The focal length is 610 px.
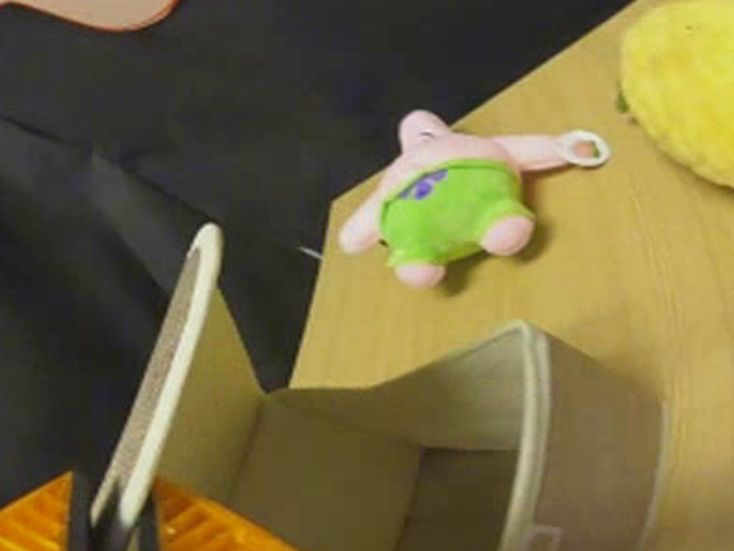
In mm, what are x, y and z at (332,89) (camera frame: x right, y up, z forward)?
(-31, 270, 758)

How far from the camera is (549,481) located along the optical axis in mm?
211

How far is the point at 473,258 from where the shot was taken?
550 millimetres

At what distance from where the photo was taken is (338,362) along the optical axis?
2.087 feet

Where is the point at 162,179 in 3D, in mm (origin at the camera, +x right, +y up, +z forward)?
(-331, 184, 947)

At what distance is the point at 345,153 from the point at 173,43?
0.30 metres

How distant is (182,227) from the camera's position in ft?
3.22

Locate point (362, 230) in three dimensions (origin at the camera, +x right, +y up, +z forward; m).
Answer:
(-0.003, 0.045, 0.544)

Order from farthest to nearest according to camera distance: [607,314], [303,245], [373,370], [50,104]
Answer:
[303,245]
[50,104]
[373,370]
[607,314]

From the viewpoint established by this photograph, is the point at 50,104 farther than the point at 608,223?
Yes

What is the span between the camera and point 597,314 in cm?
41.8

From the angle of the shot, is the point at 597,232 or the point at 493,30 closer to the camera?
the point at 597,232

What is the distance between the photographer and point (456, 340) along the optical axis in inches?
20.49

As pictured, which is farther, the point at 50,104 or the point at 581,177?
the point at 50,104

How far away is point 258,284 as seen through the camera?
105.2 cm

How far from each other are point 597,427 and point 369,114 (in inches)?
24.71

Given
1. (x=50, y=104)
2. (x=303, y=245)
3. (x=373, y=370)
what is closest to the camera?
(x=373, y=370)

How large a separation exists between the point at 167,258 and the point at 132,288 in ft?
0.27

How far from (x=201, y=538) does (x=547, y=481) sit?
0.484 ft

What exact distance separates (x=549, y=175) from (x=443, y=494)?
30.2 centimetres

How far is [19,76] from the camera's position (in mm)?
745

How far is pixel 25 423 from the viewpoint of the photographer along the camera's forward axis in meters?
0.74

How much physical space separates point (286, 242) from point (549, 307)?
26.88 inches
